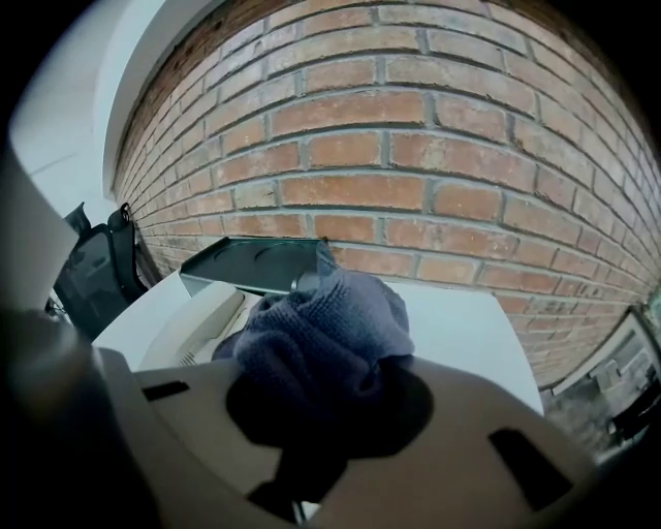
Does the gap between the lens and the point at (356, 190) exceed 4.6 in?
yes

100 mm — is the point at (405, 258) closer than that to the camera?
no

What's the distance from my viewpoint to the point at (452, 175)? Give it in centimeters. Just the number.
16.5

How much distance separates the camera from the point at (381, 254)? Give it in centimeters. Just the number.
26.0

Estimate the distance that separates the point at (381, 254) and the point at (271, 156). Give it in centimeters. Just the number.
25.5

